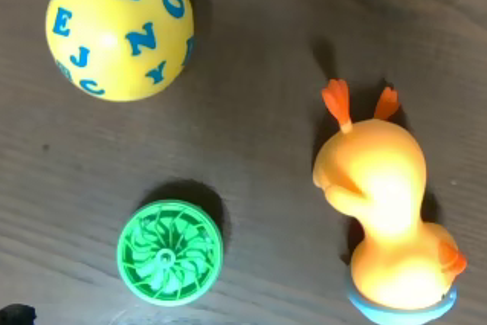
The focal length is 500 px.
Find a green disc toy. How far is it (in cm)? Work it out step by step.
Pixel: (170, 241)
Edge pixels: (170, 200), (170, 305)
Size in pixels = 305 - 200 = 105 px
True size ~ 5.1 cm
Distance = focal length * true size / size in pixels = 500 * 5.1 / 105 = 24.3 cm
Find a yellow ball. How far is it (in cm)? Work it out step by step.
Pixel: (119, 11)
Edge pixels: (46, 28), (193, 28)
Size in pixels = 193 - 46 = 147 px
True size ~ 6.2 cm
Distance = focal length * true size / size in pixels = 500 * 6.2 / 147 = 21.1 cm
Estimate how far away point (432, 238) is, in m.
0.232
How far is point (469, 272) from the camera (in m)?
0.277
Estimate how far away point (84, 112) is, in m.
0.263
